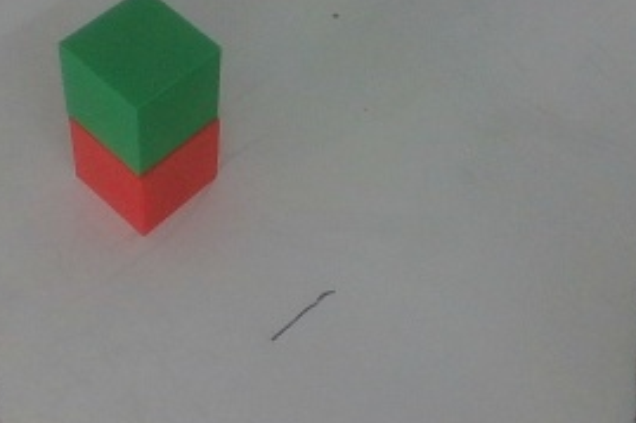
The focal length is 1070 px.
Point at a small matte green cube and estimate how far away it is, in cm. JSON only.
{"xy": [138, 57], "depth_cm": 45.8}
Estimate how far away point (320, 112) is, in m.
0.578
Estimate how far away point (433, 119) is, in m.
0.577
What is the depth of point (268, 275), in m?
0.517
